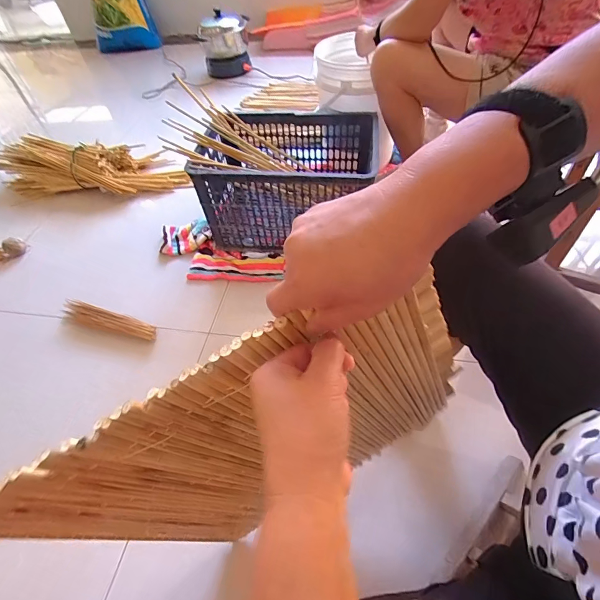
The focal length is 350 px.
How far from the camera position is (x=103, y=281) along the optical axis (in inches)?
42.45

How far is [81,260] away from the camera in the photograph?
3.664 feet

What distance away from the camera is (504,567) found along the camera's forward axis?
37.5cm

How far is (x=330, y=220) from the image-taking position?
0.214 metres

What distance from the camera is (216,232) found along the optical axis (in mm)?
1055

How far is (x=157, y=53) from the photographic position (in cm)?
215.0

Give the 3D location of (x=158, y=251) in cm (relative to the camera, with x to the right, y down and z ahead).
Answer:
(-45.1, -15.6, 111.7)

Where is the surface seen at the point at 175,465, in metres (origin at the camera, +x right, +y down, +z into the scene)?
(-0.125, 0.166, 0.351)

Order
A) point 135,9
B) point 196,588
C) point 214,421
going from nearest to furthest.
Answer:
point 214,421 → point 196,588 → point 135,9

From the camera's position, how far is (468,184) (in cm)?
19.2

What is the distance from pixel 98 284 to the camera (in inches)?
42.41

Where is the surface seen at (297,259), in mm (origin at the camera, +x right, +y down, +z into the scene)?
(-2, -24, 210)

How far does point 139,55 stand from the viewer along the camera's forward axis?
224.8cm

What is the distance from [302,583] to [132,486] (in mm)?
262

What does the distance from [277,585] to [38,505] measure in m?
0.281

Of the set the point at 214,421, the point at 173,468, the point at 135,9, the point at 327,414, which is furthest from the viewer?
the point at 135,9

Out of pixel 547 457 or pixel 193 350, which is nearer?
pixel 547 457

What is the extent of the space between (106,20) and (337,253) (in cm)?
283.0

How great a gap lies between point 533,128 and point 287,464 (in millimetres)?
228

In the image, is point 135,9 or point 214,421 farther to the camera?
point 135,9

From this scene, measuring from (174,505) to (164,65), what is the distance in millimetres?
2637

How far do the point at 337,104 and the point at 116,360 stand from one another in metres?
0.979

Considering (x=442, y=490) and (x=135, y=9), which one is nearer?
(x=442, y=490)
